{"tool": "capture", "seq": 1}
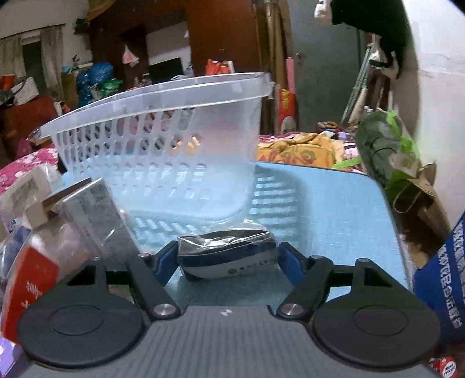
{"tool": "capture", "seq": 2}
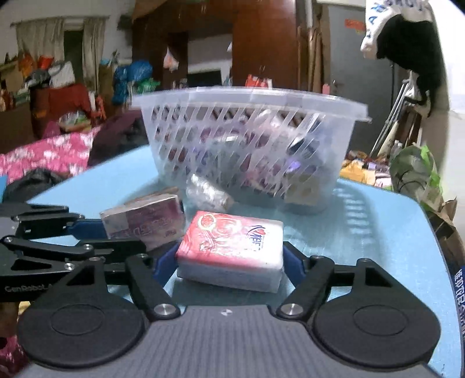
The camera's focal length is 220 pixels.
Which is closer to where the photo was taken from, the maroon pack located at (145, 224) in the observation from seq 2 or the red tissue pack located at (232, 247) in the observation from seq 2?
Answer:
the red tissue pack
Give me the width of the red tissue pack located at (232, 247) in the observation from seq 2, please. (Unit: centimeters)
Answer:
~6.0 cm
